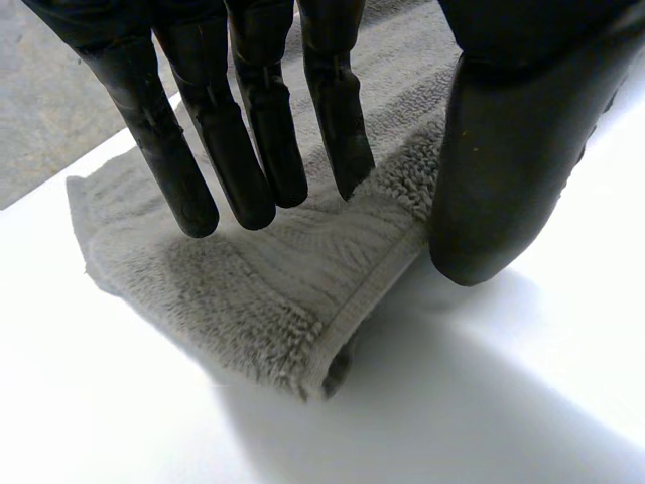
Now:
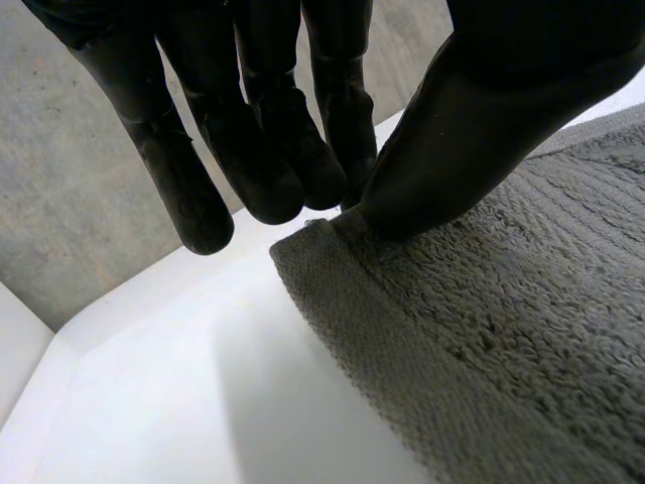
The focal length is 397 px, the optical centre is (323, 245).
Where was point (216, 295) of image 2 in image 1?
[44, 223]
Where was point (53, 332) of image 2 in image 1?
out of view
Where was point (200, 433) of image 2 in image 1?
[9, 304]
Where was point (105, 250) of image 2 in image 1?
out of view
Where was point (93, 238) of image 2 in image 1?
out of view
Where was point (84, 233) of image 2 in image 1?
out of view
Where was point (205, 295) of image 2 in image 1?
[36, 225]
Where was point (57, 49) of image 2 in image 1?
out of view
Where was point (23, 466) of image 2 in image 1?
out of view
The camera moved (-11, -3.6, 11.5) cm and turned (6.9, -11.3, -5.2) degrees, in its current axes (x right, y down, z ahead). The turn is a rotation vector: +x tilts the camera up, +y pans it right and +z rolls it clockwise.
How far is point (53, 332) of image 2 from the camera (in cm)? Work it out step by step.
Match in image 1: out of view, so can't triangulate
Estimated depth ≈ 49.3 cm
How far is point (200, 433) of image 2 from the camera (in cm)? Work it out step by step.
Match in image 1: (9, 304)
Lens distortion: small
Without the rotation = (9, 304) rotated by (-6.9, 11.3, 5.2) degrees = (110, 321)
Parallax in y = 321 − 433 = -112 px
Pixels from centre = 321 − 245 = 76 px
Depth = (focal length × move down − pixels from centre × move ahead) ÷ parallax = (397 × (-3.6) − 76 × 11.5) ÷ (-112) = (-1429.2 − 874) ÷ (-112) = -2303.2 ÷ (-112) = 20.6 cm
